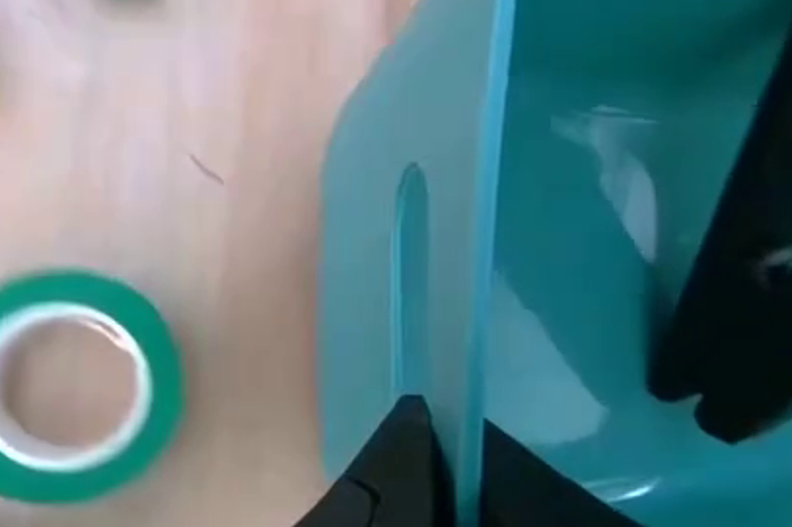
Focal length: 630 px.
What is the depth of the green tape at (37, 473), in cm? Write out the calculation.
Actual size ≈ 5.9 cm
Opposite edges: (35, 274), (73, 500)
Size in pixels = √((73 - 35)² + (500 - 274)²) = 229 px
Depth = focal length · actual size / size in pixels = 630 · 5.9 / 229 = 16.2 cm
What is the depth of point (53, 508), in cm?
18.1
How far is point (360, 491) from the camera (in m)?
0.07
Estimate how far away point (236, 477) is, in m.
0.20
